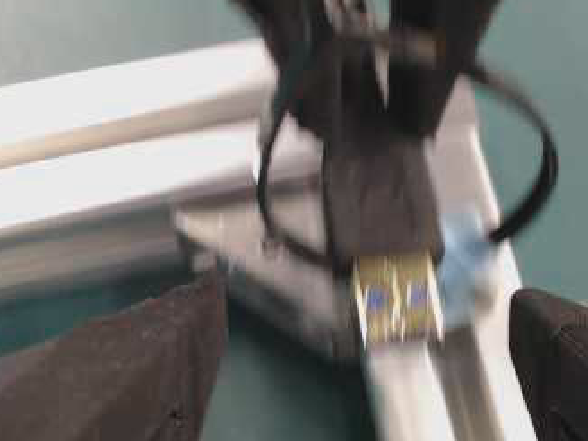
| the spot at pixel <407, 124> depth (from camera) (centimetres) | 17 |
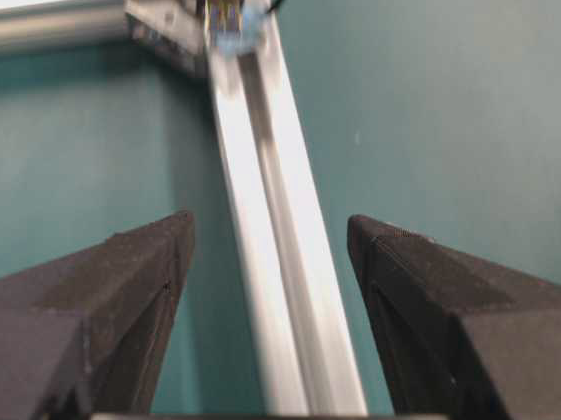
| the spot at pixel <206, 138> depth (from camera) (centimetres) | 27 |
